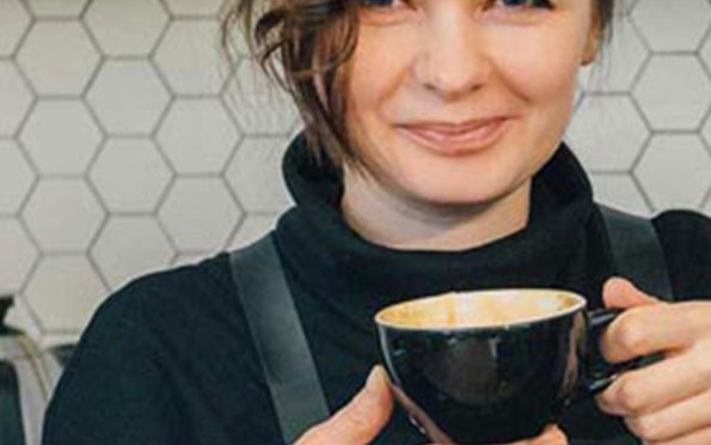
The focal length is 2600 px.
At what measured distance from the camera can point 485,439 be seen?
1.33 m

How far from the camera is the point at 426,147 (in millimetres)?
1489

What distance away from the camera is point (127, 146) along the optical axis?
114 inches

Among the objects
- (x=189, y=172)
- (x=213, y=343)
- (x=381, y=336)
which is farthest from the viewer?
(x=189, y=172)

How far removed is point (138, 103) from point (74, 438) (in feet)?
4.47

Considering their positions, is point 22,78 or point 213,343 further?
point 22,78

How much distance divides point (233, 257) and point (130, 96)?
1269 millimetres

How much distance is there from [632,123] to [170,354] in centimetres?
135

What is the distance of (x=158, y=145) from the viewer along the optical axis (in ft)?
9.51

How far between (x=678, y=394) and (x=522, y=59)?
238mm

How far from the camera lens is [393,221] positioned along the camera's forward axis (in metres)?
1.60

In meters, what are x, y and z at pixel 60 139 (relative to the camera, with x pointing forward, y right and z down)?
(2.91, -0.33, -0.09)

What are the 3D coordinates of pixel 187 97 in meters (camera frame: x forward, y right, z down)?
(2.89, -0.19, -0.14)

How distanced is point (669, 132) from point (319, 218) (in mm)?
1322

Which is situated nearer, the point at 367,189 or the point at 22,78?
the point at 367,189

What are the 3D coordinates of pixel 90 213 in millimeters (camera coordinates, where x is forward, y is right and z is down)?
(2908, -295, -10)

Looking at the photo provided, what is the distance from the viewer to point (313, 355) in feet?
5.25

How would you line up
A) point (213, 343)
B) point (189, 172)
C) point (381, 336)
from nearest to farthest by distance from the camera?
point (381, 336) < point (213, 343) < point (189, 172)

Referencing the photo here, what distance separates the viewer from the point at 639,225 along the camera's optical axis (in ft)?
5.53

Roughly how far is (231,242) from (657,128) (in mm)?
490

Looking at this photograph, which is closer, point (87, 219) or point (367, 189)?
point (367, 189)

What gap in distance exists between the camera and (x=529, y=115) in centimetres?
150

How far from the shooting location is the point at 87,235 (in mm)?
2909
